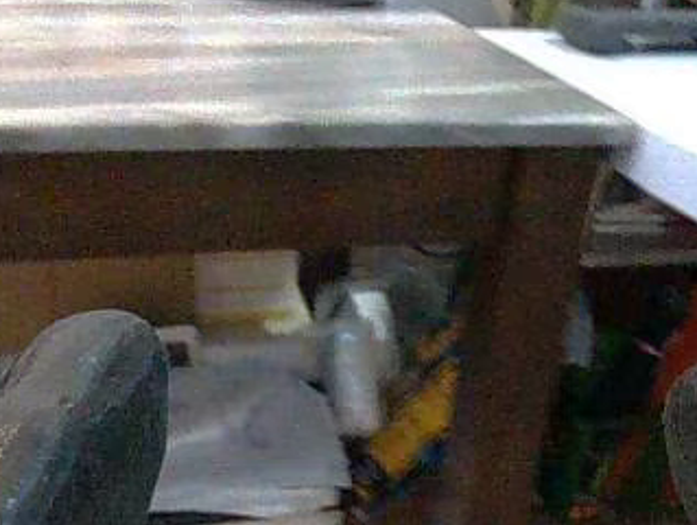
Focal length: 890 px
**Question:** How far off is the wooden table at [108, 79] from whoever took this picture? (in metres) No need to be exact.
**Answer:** 0.57

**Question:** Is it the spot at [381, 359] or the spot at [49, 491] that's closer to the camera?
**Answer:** spot at [49, 491]

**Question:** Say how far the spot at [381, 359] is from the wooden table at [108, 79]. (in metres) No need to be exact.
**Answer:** 0.62

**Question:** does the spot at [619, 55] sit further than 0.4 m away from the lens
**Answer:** Yes.

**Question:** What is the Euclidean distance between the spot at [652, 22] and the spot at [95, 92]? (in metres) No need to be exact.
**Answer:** 0.51

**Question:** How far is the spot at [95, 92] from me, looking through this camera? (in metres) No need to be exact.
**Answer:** 0.54

